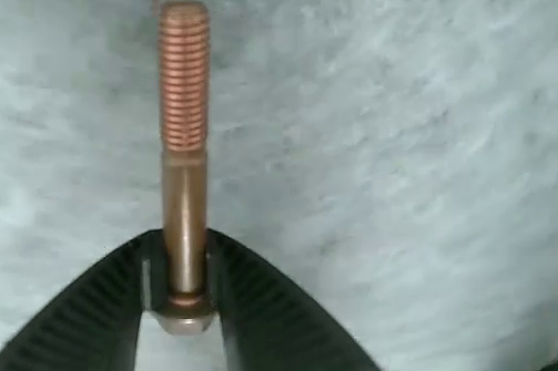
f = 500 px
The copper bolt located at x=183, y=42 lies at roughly 10.2 cm from the camera.
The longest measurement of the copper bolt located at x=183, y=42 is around 7.1 cm.
